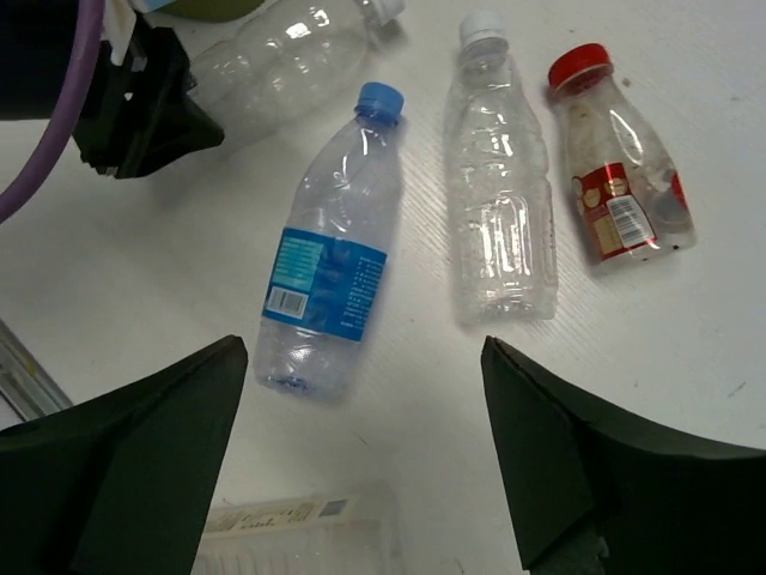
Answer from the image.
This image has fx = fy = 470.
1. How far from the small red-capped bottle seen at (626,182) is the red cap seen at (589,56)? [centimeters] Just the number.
8.9
